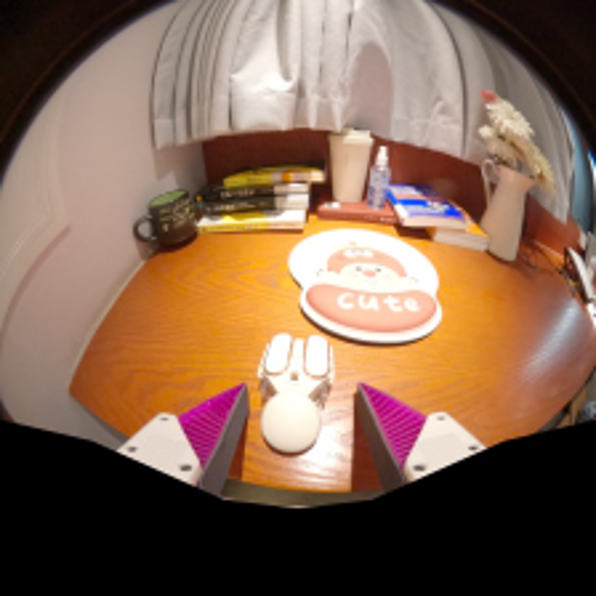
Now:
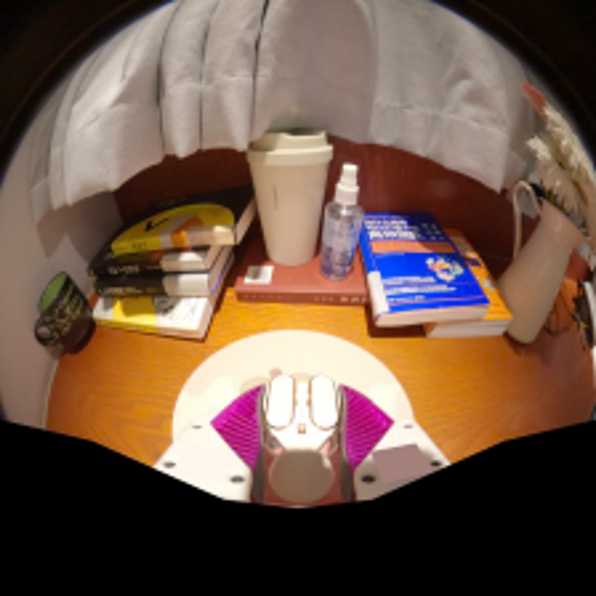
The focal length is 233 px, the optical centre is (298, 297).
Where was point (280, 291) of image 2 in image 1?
[346, 211]
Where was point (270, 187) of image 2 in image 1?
[343, 154]
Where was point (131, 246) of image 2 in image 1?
[246, 180]
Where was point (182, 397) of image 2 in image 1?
[293, 253]
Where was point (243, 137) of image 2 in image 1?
[339, 126]
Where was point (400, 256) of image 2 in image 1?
[412, 200]
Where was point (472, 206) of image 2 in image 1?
[458, 182]
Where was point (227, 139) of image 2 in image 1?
[332, 126]
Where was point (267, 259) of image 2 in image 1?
[333, 199]
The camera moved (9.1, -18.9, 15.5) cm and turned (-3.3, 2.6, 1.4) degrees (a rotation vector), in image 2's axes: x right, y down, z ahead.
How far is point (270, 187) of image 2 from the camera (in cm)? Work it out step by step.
In image 1: (343, 154)
Lens distortion: too large to triangulate
Estimated depth ≈ 21.6 cm
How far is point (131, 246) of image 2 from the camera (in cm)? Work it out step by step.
In image 1: (246, 180)
Lens distortion: too large to triangulate
Estimated depth ≈ 24.7 cm
